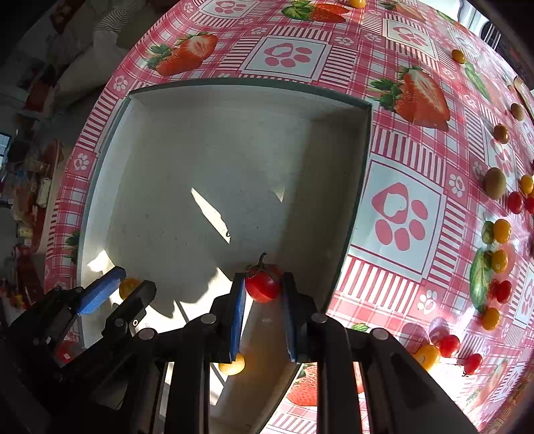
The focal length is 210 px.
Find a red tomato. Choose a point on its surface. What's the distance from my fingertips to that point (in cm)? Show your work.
Where the fingertips would meet: at (263, 284), depth ≈ 12.9 cm
Red tomato: at (262, 280), depth ≈ 11.2 cm
Ahead = object depth - fingertip depth = 11.2 - 12.9 = -1.7 cm
Right of the fingertips ≈ -0.1 cm
Down from the fingertips ≈ -0.7 cm
Distance = sqrt(ahead^2 + right^2 + down^2) = sqrt((-1.7)^2 + (-0.1)^2 + (-0.7)^2) = 1.8 cm
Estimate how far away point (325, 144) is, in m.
0.130
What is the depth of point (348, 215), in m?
0.102
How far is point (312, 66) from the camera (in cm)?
14.0
